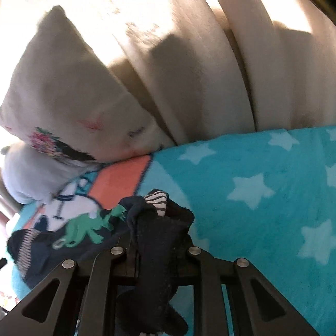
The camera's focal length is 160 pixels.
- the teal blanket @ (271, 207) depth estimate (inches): 6
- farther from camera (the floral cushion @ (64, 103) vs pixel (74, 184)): pixel (74, 184)
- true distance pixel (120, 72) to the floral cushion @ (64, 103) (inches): 4
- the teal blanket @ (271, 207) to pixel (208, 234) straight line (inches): 3
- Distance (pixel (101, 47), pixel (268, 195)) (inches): 13
